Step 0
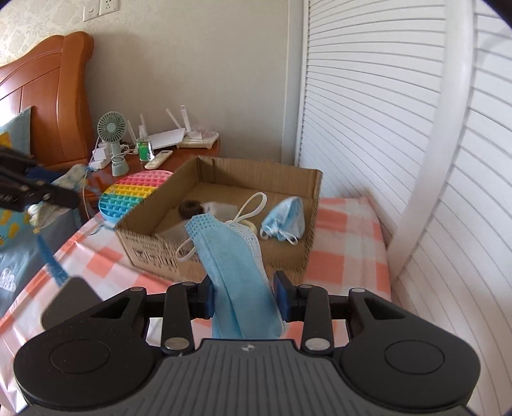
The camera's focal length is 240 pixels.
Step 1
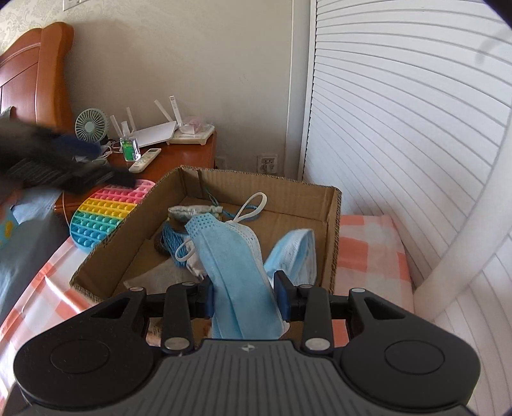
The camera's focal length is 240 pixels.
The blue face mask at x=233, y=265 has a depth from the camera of 12.4 cm.
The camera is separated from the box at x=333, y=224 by 27.4 cm.
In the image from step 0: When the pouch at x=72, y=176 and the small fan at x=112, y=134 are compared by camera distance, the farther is the small fan.
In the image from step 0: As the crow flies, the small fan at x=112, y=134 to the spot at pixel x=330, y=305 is 77.8 cm.
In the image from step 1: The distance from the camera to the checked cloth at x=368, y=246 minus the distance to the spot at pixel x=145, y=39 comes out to -27.4 cm.
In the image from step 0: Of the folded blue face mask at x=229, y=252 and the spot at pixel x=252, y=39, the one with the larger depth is the spot at pixel x=252, y=39.
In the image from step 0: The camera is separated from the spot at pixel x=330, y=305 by 8.6 cm.
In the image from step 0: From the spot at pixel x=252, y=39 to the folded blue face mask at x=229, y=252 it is 93.3 cm.
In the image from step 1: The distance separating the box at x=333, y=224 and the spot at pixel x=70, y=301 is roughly 37.4 cm.
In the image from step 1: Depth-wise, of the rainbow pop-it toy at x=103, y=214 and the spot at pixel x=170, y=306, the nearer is the spot at pixel x=170, y=306.
